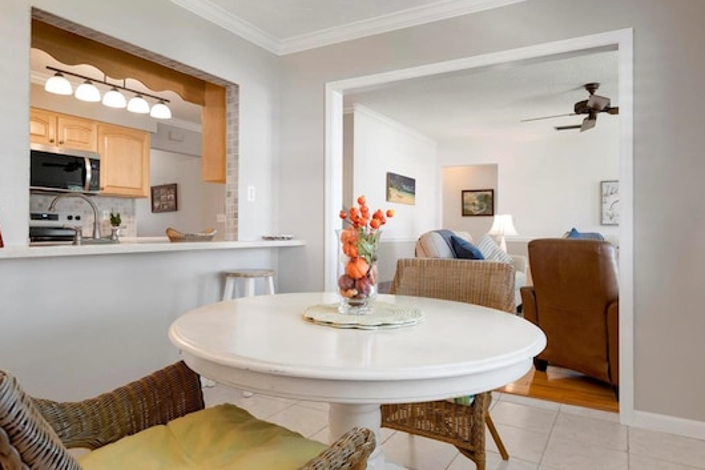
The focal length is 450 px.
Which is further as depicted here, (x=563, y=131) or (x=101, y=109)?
(x=563, y=131)

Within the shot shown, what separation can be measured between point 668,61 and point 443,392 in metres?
2.32

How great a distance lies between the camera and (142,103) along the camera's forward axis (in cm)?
375

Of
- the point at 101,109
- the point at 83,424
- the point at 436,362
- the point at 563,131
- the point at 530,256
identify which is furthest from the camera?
the point at 563,131

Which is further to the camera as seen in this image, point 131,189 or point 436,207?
point 436,207

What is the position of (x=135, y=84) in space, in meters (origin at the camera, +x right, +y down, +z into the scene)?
(-2.20, -1.52, 4.57)

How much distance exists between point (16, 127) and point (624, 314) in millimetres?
3081

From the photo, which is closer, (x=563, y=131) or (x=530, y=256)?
(x=530, y=256)

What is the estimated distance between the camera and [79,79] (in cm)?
430

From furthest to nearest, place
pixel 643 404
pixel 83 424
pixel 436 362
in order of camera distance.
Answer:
pixel 643 404 > pixel 83 424 > pixel 436 362

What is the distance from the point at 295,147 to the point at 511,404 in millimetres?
2298

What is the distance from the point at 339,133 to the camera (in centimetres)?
342

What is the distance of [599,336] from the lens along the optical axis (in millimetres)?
2801

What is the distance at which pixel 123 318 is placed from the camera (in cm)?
244

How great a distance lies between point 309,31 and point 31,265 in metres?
2.32

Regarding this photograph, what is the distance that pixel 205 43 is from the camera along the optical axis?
2.95 m

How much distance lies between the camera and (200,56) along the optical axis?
2910mm

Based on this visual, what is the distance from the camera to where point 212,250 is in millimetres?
2985

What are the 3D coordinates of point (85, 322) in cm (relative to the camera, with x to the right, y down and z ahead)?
(-132, 43, 226)

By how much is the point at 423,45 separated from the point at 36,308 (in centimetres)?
264

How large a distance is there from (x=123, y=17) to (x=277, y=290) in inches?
80.9

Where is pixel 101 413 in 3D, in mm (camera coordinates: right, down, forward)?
(-614, 436, 1126)

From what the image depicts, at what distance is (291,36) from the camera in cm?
337
